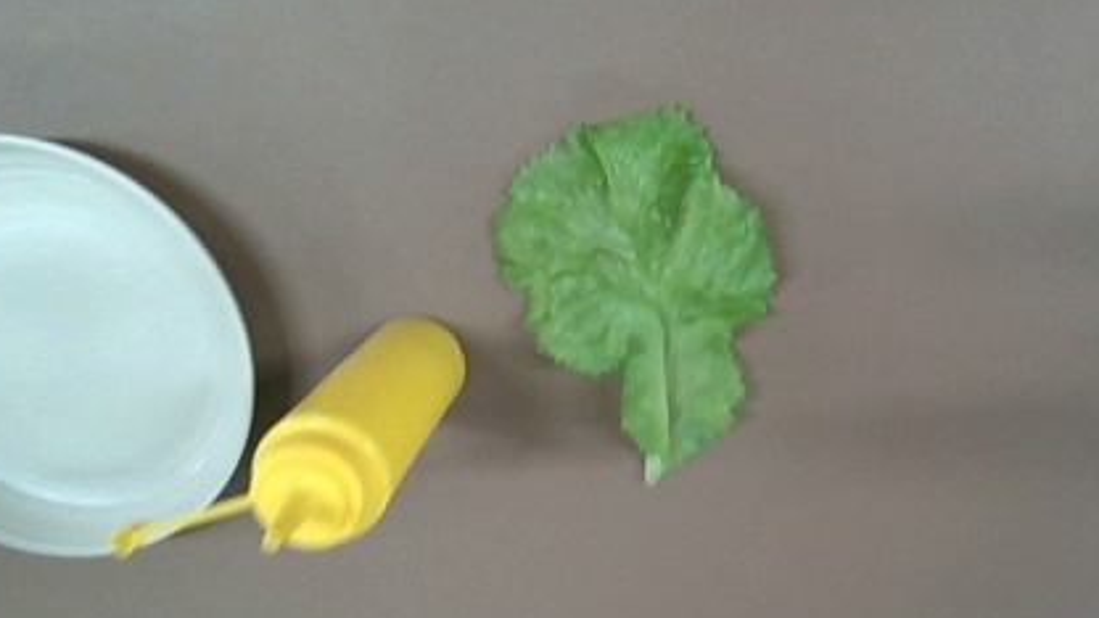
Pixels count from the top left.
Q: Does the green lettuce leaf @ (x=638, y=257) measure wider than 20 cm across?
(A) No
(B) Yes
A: A
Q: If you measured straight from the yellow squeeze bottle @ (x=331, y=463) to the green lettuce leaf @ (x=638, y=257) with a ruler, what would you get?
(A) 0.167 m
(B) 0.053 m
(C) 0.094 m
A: A
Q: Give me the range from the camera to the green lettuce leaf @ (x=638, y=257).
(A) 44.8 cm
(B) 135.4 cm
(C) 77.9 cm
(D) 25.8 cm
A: A
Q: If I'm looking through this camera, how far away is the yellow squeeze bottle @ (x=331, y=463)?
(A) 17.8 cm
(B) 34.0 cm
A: B
